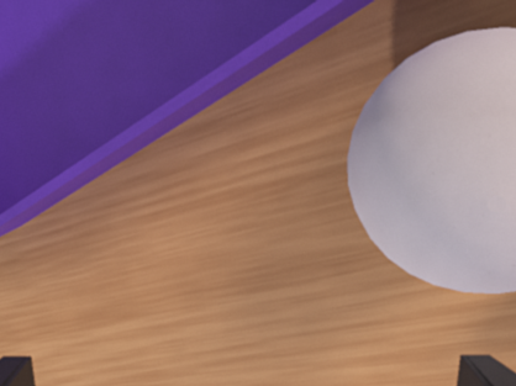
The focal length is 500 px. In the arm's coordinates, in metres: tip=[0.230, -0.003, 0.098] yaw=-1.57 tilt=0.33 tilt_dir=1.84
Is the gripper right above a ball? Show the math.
Ball: pixel (493, 160)
Where the gripper would land: (332, 204)
Error right in the picture ~ 0.040 m
Error up in the picture ~ 0.034 m
Picture right, in the arm's axes = (cos(yaw), sin(yaw)) = (cos(-1.57), sin(-1.57)) = (0.001, -1.000)
Picture up, in the arm's axes = (-sin(yaw), cos(yaw)) = (1.000, 0.001)
Move = error right * picture right + error up * picture up = 0.040 * (0.001, -1.000) + 0.034 * (1.000, 0.001) = (0.034, -0.040) m
Target = tip + move = (0.230, -0.003) + (0.034, -0.040) = (0.264, -0.043) m
Length of the move = sqrt(0.034**2 + (-0.040)**2) = 0.052 m
Lined up (within 0.02 m)? 0.052 >= 0.02, so no
